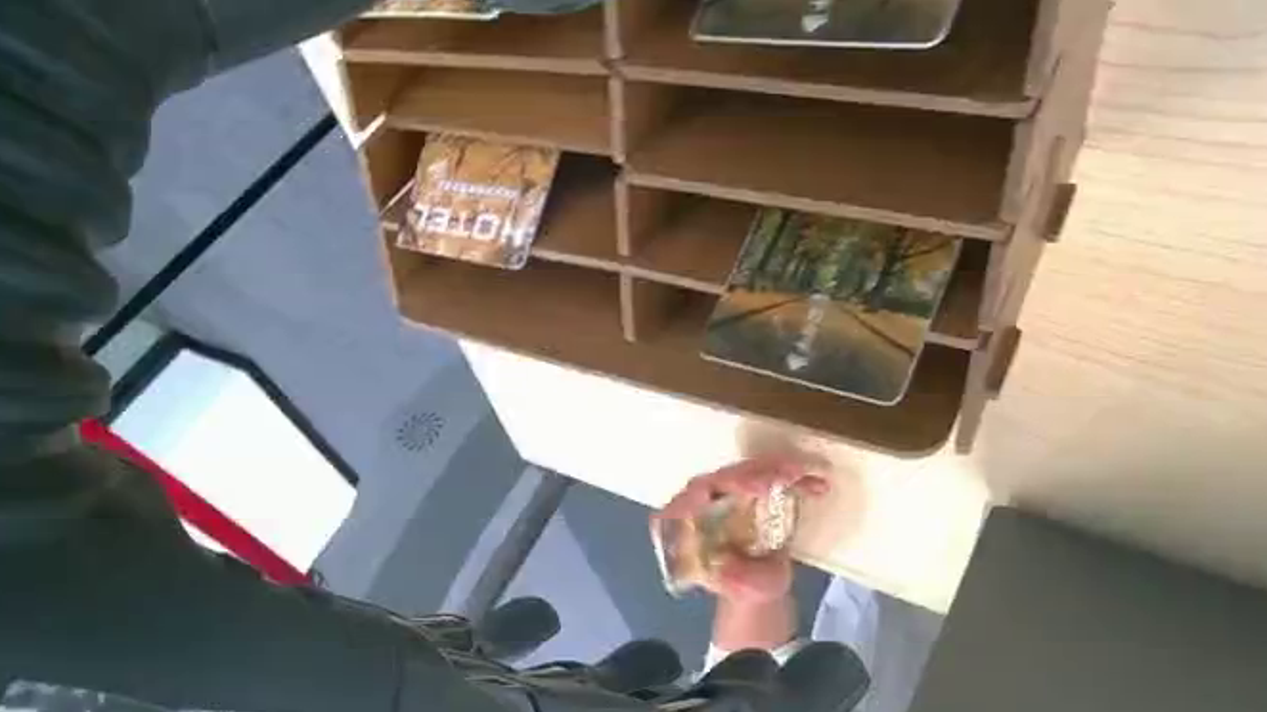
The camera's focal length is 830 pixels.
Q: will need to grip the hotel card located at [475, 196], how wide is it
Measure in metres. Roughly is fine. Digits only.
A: 0.04
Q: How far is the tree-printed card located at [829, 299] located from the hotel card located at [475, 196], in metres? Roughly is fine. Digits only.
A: 0.12
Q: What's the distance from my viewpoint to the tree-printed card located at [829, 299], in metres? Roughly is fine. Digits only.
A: 0.20
